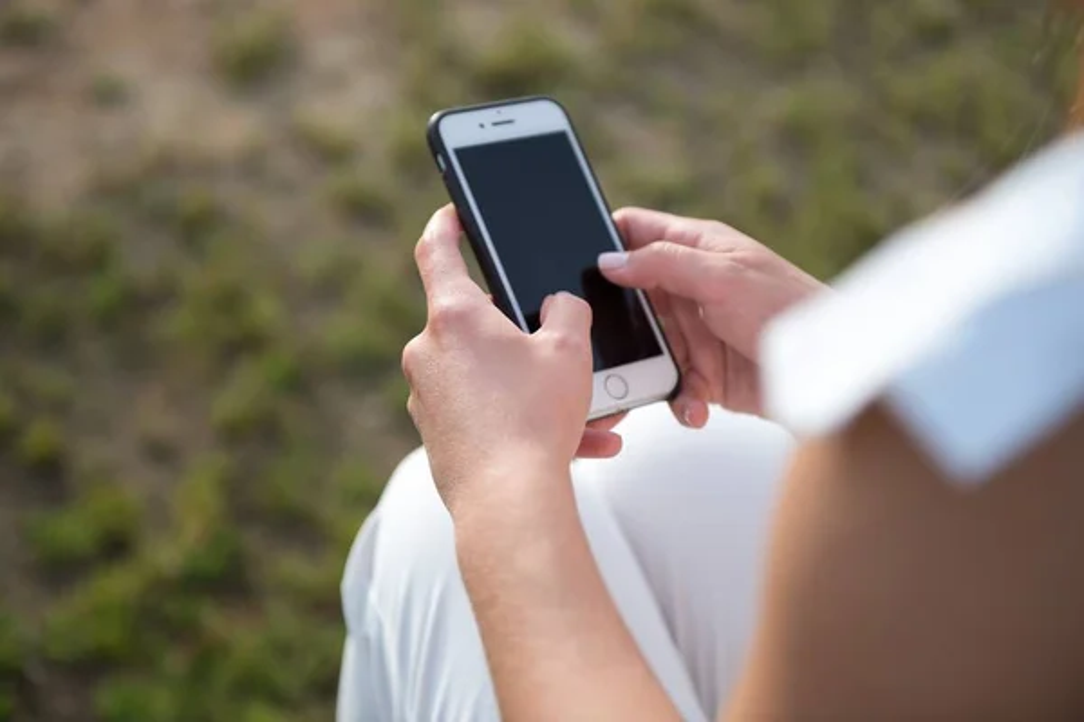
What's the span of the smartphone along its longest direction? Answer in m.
0.138 meters
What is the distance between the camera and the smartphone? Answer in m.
0.781 meters
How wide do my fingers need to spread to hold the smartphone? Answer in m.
0.056 meters
